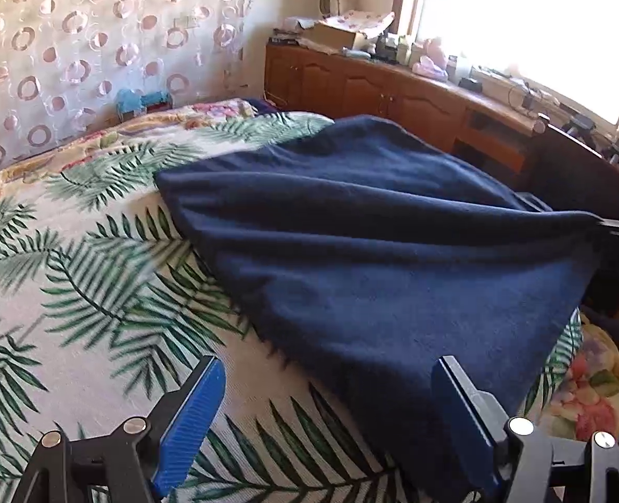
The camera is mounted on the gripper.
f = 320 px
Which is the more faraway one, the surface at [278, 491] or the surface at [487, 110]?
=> the surface at [487, 110]
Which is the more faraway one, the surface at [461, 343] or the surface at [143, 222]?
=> the surface at [143, 222]
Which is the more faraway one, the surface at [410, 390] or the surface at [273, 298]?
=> the surface at [273, 298]
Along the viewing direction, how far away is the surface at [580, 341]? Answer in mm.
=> 187mm
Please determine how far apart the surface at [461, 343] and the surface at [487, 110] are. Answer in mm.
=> 1216mm
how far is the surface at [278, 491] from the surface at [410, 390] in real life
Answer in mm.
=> 73mm
